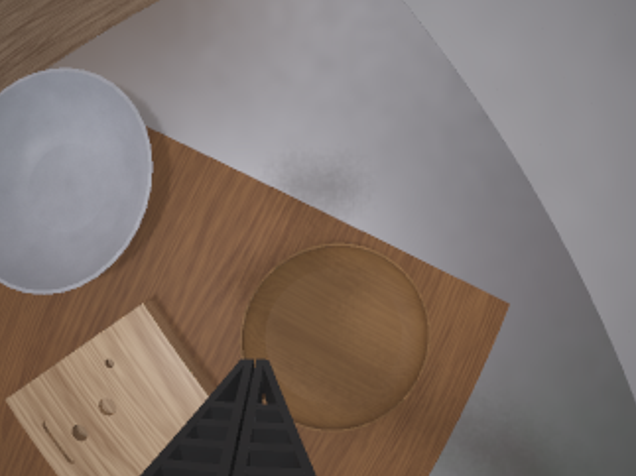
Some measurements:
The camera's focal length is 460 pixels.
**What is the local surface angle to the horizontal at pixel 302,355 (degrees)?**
0°.

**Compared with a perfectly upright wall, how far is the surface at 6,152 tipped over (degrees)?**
46°.

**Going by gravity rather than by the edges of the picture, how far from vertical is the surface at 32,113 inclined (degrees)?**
41°.

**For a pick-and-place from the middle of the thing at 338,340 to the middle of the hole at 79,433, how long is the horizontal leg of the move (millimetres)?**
220 millimetres.

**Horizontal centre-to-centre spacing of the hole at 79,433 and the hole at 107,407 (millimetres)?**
36 millimetres.

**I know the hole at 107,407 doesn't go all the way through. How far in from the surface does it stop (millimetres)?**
7 millimetres.

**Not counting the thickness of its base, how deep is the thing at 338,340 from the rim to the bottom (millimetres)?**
16 millimetres.

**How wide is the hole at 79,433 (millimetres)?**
14 millimetres.

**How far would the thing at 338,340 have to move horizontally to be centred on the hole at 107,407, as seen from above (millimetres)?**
187 millimetres.

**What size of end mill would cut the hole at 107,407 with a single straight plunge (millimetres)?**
14 millimetres.

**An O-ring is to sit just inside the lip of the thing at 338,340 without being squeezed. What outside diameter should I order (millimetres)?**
149 millimetres.

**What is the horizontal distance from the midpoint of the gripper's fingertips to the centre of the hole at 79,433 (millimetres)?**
179 millimetres.

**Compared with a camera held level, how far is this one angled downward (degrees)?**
82°.

